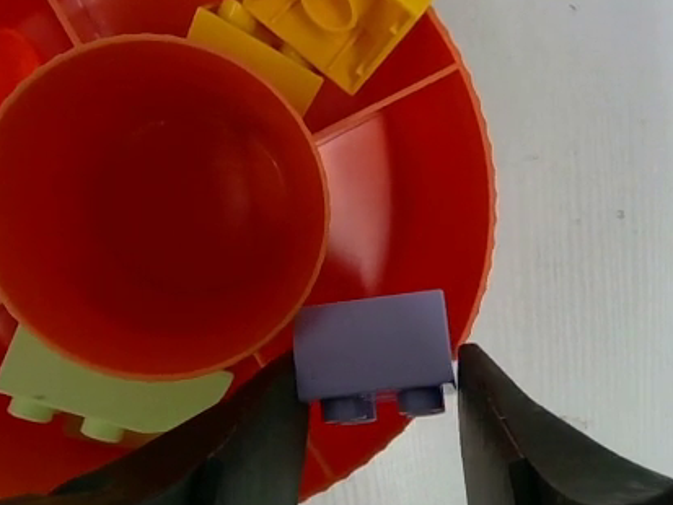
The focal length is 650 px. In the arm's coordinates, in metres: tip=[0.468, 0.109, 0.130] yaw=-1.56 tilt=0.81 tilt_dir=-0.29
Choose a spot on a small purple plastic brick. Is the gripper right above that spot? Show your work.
Small purple plastic brick: at (360, 349)
Where the gripper would land: (383, 363)
Gap right in the picture ≈ -0.008 m
Gap up in the picture ≈ 0.007 m
Picture right, in the arm's axes = (cos(yaw), sin(yaw)) = (cos(-1.56), sin(-1.56)) = (0.011, -1.000)
Picture up, in the arm's axes = (-sin(yaw), cos(yaw)) = (1.000, 0.011)
Move = gap right * picture right + gap up * picture up = -0.008 * (0.011, -1.000) + 0.007 * (1.000, 0.011) = (0.007, 0.008) m
New position = tip + move = (0.468, 0.109) + (0.007, 0.008) = (0.475, 0.117) m
Length of the move = sqrt(0.007^2 + 0.008^2) = 0.011 m
Lined up (within 0.02 m)? 0.011 < 0.02, so yes
